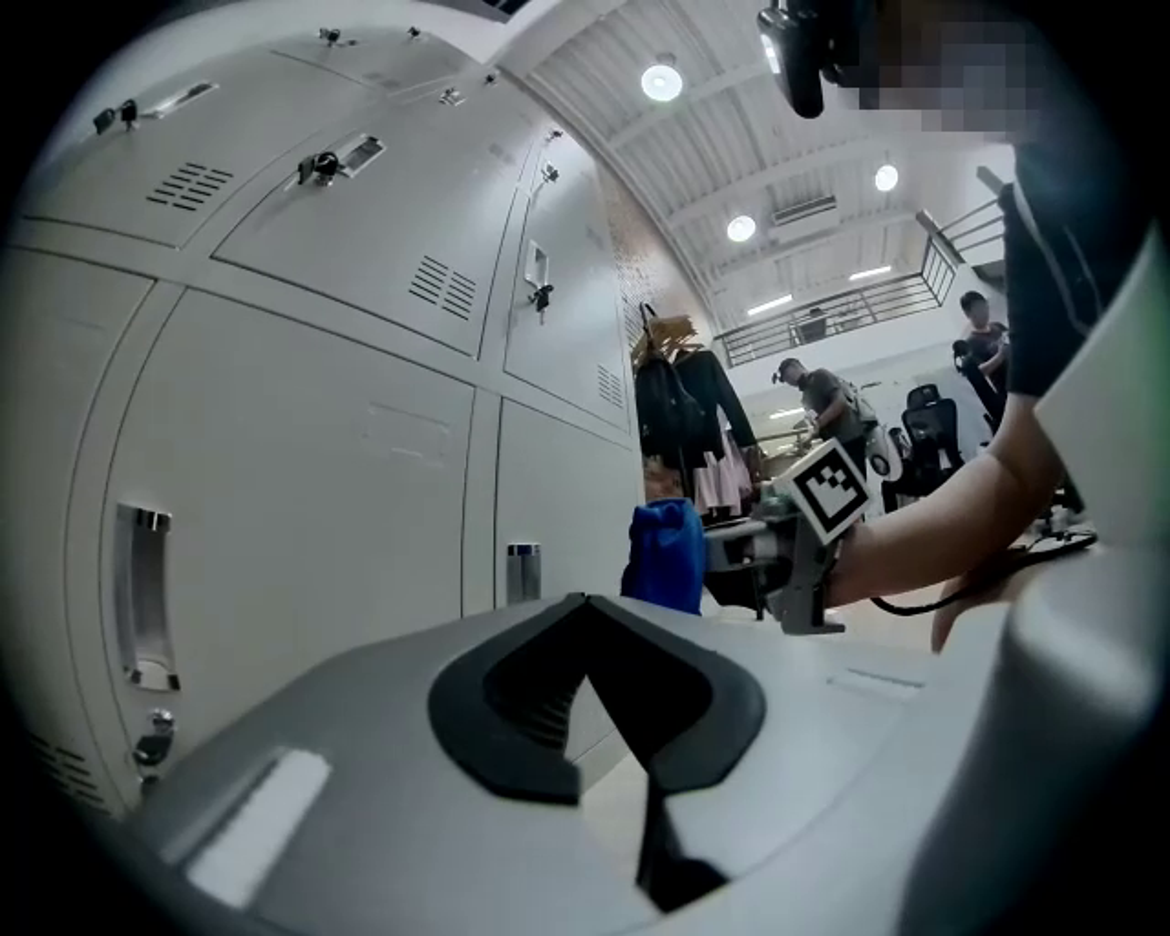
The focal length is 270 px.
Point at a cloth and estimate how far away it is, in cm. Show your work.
Pixel: (662, 558)
Opposite edges: (632, 547), (704, 558)
Size in pixels = √((704 - 632)² + (558 - 547)²) = 73 px
Actual size ≈ 5.8 cm
Depth = focal length · actual size / size in pixels = 270 · 5.8 / 73 = 21.5 cm
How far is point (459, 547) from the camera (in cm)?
20.6
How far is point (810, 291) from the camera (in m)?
3.353
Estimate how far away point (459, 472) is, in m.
0.220
